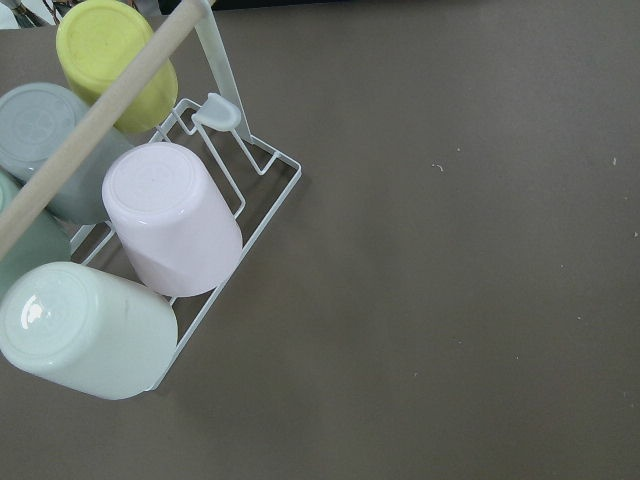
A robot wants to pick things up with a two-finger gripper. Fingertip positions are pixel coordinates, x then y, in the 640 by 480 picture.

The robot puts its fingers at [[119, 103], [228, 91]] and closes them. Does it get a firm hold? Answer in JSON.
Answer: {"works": false, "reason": "misses"}

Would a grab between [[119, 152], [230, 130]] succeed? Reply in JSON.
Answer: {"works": false, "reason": "finger_hits_object"}

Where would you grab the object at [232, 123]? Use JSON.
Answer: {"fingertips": [[186, 147], [261, 122]]}

